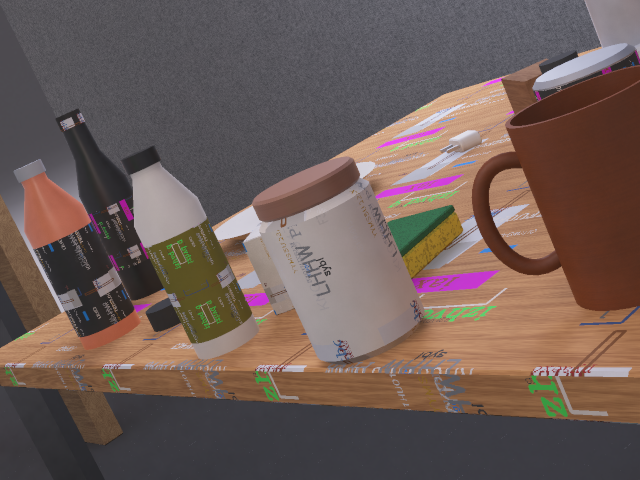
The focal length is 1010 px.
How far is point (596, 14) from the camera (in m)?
1.19
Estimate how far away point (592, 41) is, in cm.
329.2
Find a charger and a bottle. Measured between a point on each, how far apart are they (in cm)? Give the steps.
Charger: at (463, 142), depth ≈ 119.4 cm
Bottle: at (188, 258), depth ≈ 80.2 cm
Difference across the image ≈ 30.2 cm
Depth difference = 119.4 - 80.2 = 39.2 cm
Total distance = √(difference across the image² + depth difference²) = √(30.2² + 39.2²) = 49.5 cm
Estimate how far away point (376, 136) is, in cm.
166.4
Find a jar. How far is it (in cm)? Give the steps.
Location: (339, 262)
Edge pixels: (299, 173), (379, 354)
Apparent size = √((379 - 299)² + (354 - 173)²) = 198 px
Actual size ≈ 13.1 cm
Distance = focal length · actual size / apparent size = 1010 · 13.1 / 198 = 66.8 cm
